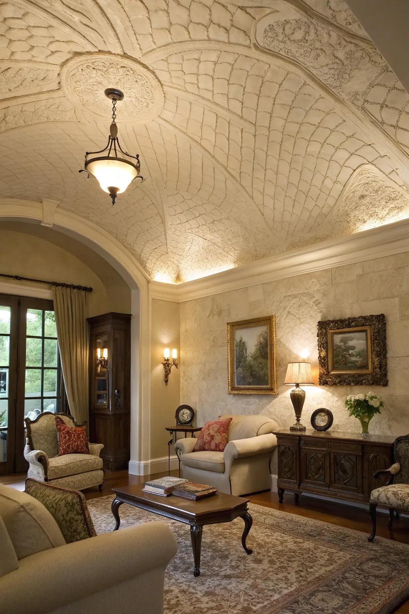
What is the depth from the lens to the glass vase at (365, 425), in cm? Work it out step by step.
Opposite edges: (365, 415), (363, 437)
True span across the line of sight ≈ 22.8 cm
Span in the image = √((365 - 363)² + (437 - 415)²) = 22 px
Focal length ≈ 460 px
Distance from the camera = focal length × true span / span in the image = 460 × 22.8 / 22 = 476.7 cm
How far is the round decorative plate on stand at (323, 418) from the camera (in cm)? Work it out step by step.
Opposite edges: (321, 407), (321, 431)
True span across the line of sight ≈ 28.4 cm
Span in the image = 431 - 407 = 24 px
Distance from the camera = focal length × true span / span in the image = 460 × 28.4 / 24 = 544.3 cm
